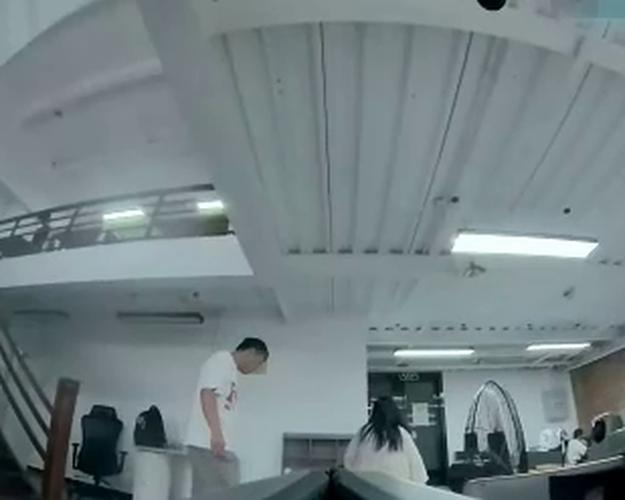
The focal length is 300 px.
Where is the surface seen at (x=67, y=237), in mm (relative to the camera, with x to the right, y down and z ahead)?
(-3460, -325, 3824)

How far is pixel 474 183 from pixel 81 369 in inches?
204.00

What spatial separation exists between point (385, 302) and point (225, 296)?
2046 mm

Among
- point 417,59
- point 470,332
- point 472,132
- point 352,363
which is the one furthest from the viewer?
point 470,332

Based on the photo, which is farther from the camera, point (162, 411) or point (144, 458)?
point (162, 411)

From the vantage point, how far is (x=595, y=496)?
0.087 meters

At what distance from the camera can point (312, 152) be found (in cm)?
211.0

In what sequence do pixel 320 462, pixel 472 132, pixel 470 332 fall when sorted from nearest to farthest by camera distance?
pixel 472 132 → pixel 320 462 → pixel 470 332

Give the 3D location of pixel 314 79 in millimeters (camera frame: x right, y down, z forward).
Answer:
(5, -962, 1698)

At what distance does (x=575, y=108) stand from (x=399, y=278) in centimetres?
210.9

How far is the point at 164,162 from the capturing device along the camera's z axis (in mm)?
4362

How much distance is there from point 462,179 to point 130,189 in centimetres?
433.4

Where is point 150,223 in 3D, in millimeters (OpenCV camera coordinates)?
(-2015, -386, 3697)

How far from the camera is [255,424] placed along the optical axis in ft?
10.492

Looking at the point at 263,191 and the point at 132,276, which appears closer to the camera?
the point at 263,191

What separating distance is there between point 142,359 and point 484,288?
178.83 inches

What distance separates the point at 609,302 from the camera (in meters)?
3.510

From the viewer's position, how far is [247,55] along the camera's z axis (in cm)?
158.4

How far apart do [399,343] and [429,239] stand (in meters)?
2.289

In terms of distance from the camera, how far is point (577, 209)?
2263mm

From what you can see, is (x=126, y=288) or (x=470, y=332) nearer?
(x=126, y=288)

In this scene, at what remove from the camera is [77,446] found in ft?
9.122

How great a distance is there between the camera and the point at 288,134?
2.001 m
